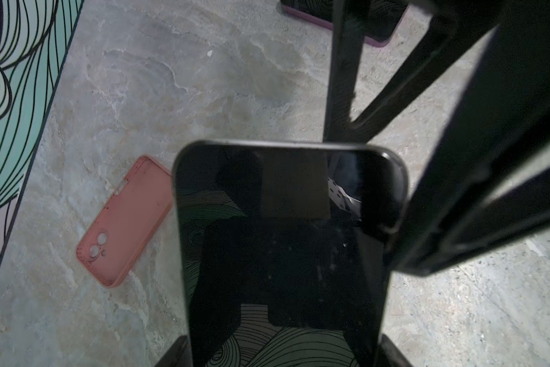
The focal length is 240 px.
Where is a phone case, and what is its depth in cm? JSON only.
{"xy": [134, 211], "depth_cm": 30.1}
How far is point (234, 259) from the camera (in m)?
0.079
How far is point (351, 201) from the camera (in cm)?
7.3
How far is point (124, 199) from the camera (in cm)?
30.6
